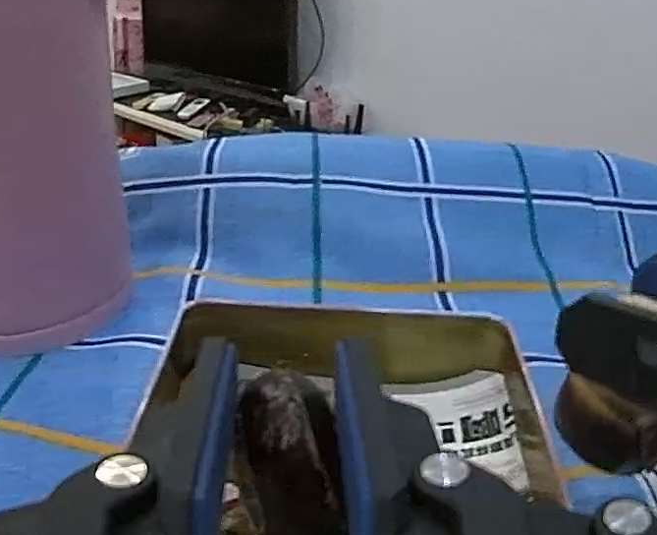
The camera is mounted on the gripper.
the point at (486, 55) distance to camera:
1.496 m
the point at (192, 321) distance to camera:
0.270 m
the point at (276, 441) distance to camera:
0.111 m
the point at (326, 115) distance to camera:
1.690 m
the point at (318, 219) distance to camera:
0.403 m
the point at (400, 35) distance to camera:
1.633 m
